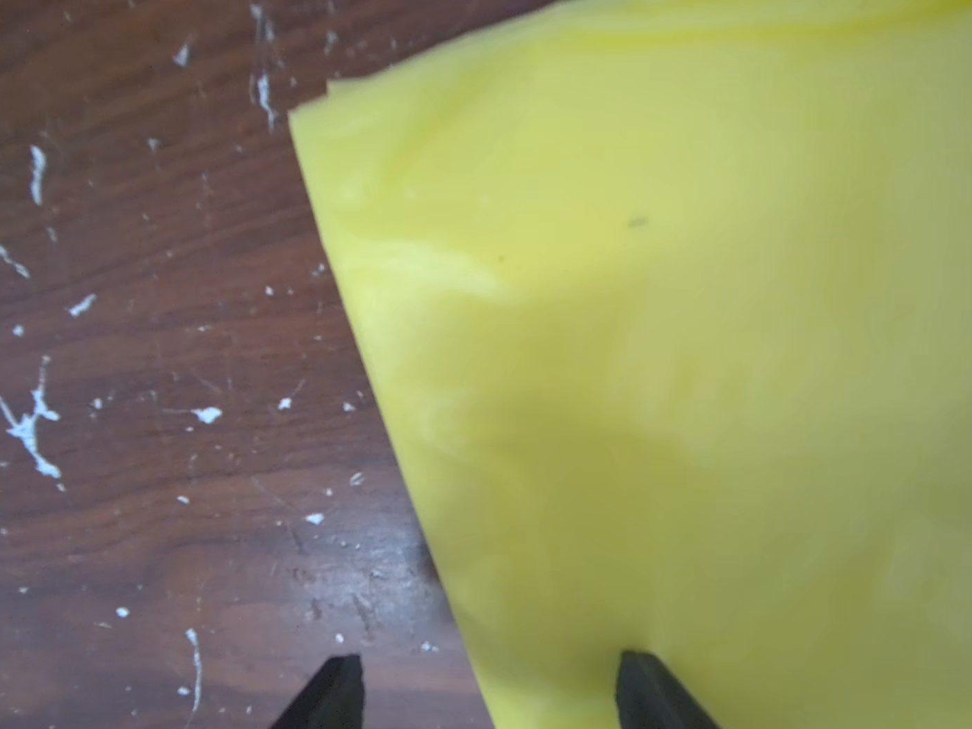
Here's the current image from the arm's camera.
The plain yellow raincoat at pixel 720,360: nearer than 50 mm to the end effector's fingertips? Answer: no
